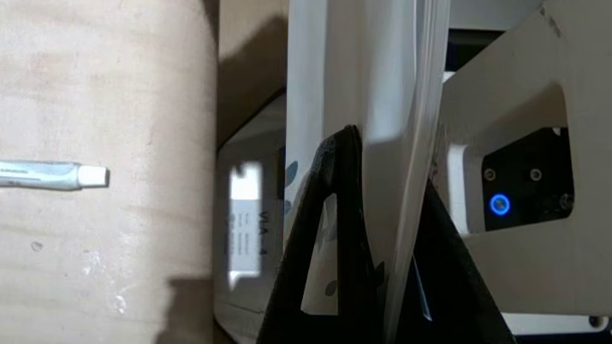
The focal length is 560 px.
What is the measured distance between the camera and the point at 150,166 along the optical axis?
0.923 ft

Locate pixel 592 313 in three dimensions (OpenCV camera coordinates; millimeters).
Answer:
(113, 56, 216)

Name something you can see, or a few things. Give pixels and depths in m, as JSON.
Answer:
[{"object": "small tube", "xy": [25, 173], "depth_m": 0.263}]

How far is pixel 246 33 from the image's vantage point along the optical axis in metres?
1.11

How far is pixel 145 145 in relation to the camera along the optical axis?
0.28 m

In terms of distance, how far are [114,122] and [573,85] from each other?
214mm

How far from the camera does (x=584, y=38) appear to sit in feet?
0.73

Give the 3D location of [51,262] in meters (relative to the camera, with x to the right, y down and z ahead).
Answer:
(-0.119, 0.043, 0.264)

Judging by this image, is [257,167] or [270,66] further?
[270,66]

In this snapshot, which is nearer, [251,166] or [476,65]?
[476,65]

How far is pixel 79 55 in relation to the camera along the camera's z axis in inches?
11.17

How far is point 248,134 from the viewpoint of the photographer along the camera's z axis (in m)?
0.80

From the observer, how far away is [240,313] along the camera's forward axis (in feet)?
2.48

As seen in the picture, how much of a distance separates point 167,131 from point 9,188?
7.8 cm

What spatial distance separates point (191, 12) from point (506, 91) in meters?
0.17

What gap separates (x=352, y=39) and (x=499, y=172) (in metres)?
0.34

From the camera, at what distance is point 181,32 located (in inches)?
11.80

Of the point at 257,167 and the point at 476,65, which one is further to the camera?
the point at 257,167
